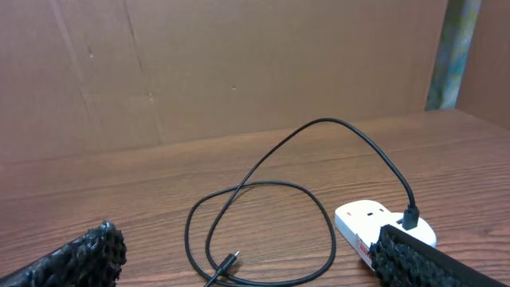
With 300 millimetres more along my pointing direction, would I still be short of the black plug located at column 411, row 214? Reply YES or NO.
=> NO.
Is the black plug located at column 411, row 214 left or right of the gripper, and by how much?
=> Right 145 millimetres.
